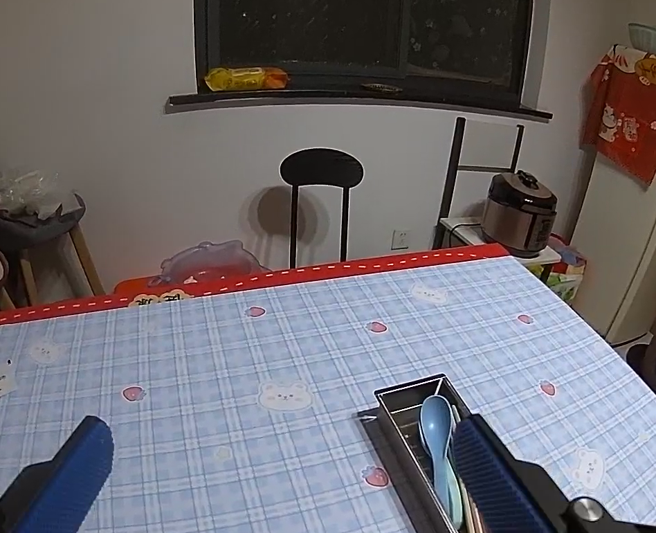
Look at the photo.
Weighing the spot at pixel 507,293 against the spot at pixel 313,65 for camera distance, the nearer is the spot at pixel 507,293.
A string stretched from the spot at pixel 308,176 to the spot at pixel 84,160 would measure 2 ft.
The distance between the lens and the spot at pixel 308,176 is 4 ft.
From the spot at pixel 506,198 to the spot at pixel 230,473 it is 4 ft.
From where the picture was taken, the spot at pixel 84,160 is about 4 ft away.
